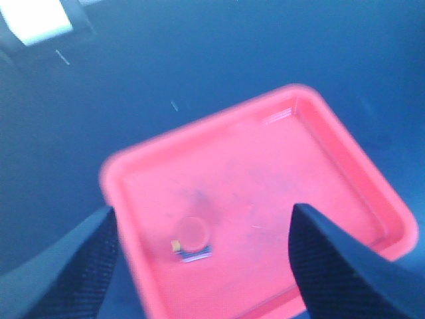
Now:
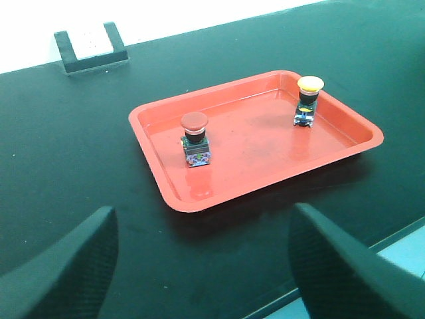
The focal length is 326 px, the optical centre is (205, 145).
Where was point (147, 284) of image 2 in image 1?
out of view
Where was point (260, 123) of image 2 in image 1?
[269, 179]
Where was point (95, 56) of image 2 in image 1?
[49, 39]
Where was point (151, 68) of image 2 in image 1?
[126, 58]
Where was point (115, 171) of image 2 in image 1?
hidden
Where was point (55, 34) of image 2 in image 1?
out of view
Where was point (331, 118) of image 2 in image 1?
[356, 180]
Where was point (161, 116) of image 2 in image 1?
[144, 167]
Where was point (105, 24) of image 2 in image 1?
out of view
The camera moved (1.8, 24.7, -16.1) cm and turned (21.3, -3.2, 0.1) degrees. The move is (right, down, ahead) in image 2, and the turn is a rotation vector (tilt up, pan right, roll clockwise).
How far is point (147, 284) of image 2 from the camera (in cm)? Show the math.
In image 1: out of view, so can't triangulate
Depth by eye: about 35.1 cm
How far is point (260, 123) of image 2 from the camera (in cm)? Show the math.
In image 1: (269, 179)
Lens distortion: small
With the camera's turn undone = (269, 179) rotated by (-21.3, 3.2, -0.1) degrees = (297, 314)
Shift in y = 314 - 123 = 191 px
Pixels from centre = 314 - 145 = 169 px
Depth = (focal length * move down - pixels from centre * move ahead) / shift = (326 * 24.7 - 169 * (-16.1)) / 191 = (8052.2 - (-2720.9)) / 191 = 10773.1 / 191 = 56.4 cm
